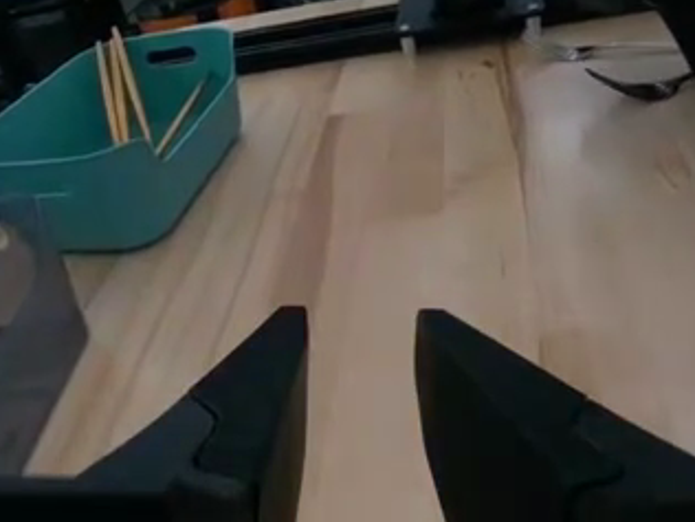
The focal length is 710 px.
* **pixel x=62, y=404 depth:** 35.7 cm
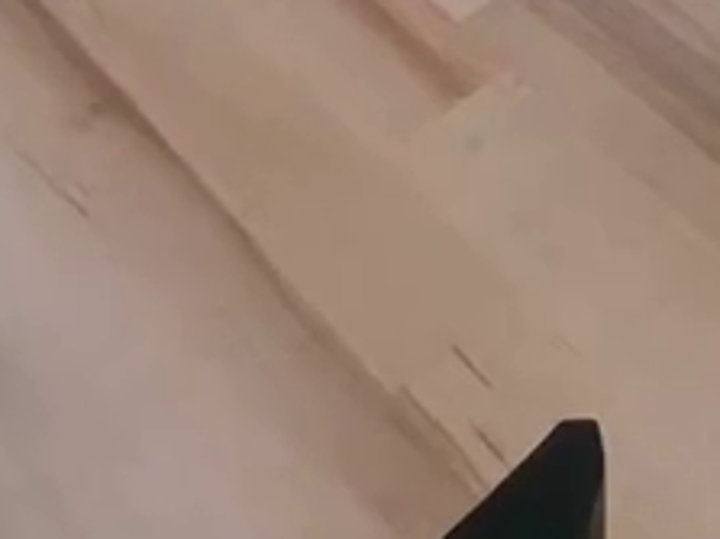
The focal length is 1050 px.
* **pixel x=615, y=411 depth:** 24.9 cm
